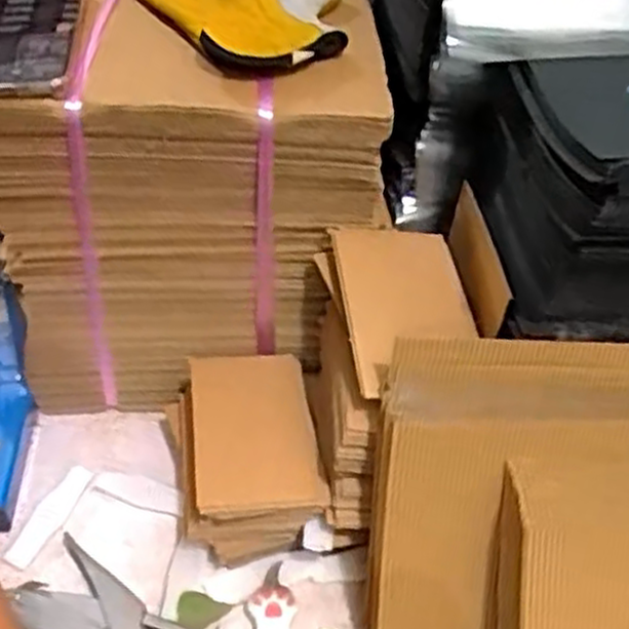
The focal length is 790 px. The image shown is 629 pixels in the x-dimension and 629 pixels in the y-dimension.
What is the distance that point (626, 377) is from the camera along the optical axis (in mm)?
494

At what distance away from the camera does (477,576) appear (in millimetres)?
516

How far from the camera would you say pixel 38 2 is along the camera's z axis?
592 millimetres

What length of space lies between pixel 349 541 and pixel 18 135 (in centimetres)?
36.0

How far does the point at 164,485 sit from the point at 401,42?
0.417m

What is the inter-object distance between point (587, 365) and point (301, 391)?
0.250 meters

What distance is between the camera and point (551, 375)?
1.614 ft

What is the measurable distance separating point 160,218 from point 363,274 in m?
0.159

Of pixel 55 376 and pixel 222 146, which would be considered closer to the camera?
pixel 222 146

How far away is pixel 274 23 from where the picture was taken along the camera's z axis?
57.8 cm

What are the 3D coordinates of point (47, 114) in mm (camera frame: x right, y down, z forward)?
(-174, -130, 525)

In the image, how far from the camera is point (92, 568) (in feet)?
1.875

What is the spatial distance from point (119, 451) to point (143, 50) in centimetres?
32.8

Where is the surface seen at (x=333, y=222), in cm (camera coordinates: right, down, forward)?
(1.5, -7.0, 60.4)

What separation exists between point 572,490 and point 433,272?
0.677 ft

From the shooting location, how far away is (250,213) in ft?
1.931

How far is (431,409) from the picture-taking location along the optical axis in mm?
468

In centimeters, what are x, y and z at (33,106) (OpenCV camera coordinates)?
(-18.1, -13.4, 52.0)

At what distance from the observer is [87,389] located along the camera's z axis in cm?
68.3

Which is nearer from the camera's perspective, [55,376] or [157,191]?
[157,191]

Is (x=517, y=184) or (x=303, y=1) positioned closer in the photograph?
(x=517, y=184)

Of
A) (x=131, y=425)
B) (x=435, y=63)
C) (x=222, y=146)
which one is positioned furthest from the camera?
(x=131, y=425)

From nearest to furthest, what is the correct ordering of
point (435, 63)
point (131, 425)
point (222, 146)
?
point (222, 146) < point (435, 63) < point (131, 425)
